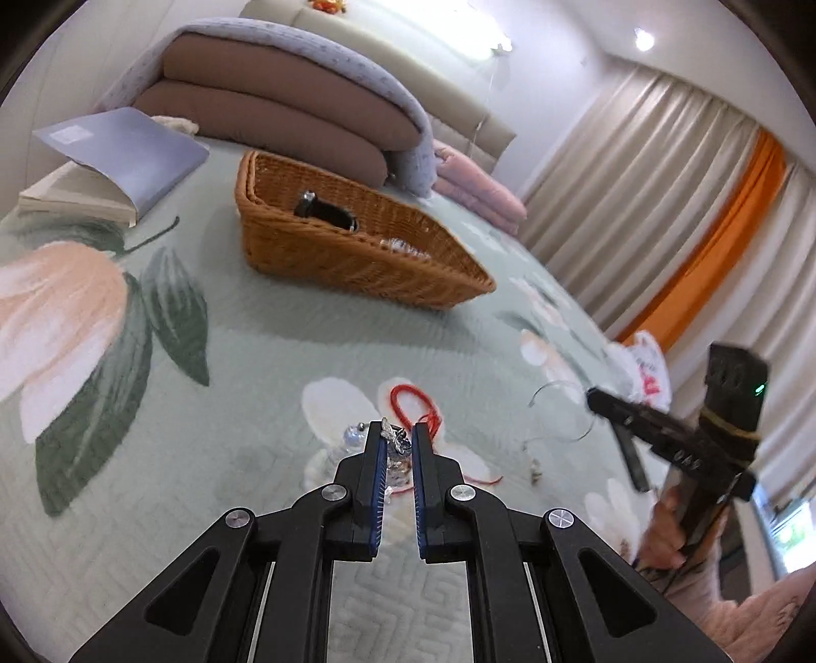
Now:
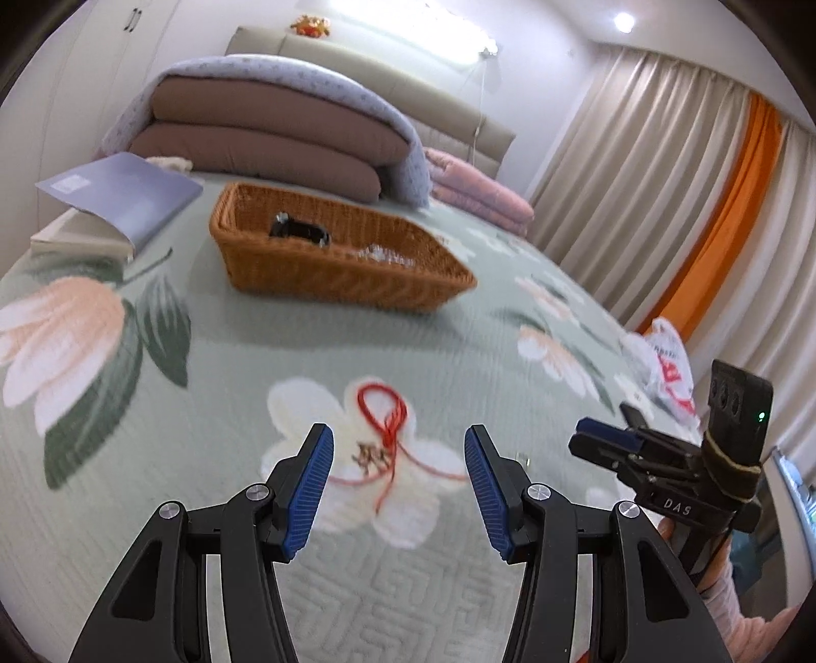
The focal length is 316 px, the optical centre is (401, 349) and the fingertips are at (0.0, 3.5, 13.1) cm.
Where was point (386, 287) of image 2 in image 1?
[411, 283]
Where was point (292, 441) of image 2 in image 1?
[335, 449]
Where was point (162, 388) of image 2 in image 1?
[179, 385]
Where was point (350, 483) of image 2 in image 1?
[394, 492]
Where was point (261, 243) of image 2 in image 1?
[294, 222]
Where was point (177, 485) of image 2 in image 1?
[207, 507]
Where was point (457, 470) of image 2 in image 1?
[484, 477]
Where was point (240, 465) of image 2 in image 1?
[279, 480]
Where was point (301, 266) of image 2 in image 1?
[332, 252]
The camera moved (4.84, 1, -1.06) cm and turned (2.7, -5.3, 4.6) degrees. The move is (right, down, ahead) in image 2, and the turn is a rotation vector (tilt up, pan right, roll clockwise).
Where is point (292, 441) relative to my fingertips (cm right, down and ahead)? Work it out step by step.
Same point in image 1: (335, 449)
Lens distortion: small
Without the rotation = (335, 449) rotated by (-2.7, 5.3, -4.6) degrees = (373, 468)
Disparity in x = 373 - 292 = 81 px
Pixels from centre = 373 - 401 = -28 px
Depth = (focal length * move right - pixels from centre * move ahead) / disparity = (316 * 4.84 - (-28) * (-1.06)) / 81 = (1529.44 - 29.68) / 81 = 1499.76 / 81 = 18.5 cm
Right of the camera: about -6.9 cm
Down from the camera: about 5.8 cm
Offset = (right, down, depth) - fingertips = (-6.9, 5.8, 18.5) - (0.0, 3.5, 13.1) = (-6.9, 2.3, 5.4) cm
Is that point where the fingertips would close? no
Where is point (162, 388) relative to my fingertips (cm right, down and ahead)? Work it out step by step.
Same point in image 1: (179, 385)
Lens distortion: too large to triangulate
Depth: about 15.8 cm
Right of the camera: about -15.2 cm
Down from the camera: about 2.5 cm
Offset = (right, down, depth) - fingertips = (-15.2, 2.5, 15.8) - (0.0, 3.5, 13.1) = (-15.2, -1.0, 2.7) cm
Is that point where the fingertips would close? no
